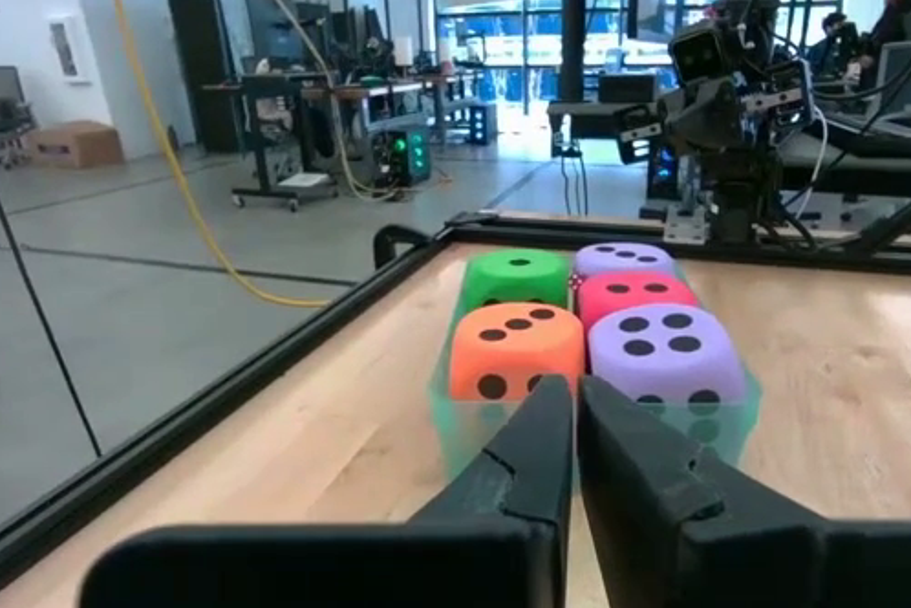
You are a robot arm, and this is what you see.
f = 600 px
Q: Suppose the purple die @ (663,352) leans over sideways onto the green die @ (513,275). Which side of the purple die @ (663,352) should be propped, right or left, camera's view?
a: left b: right
A: a
Q: In the camera image, which one lacks the other on its right side: the green die @ (513,275) or the purple die @ (663,352)?
a: the green die b: the purple die
A: b
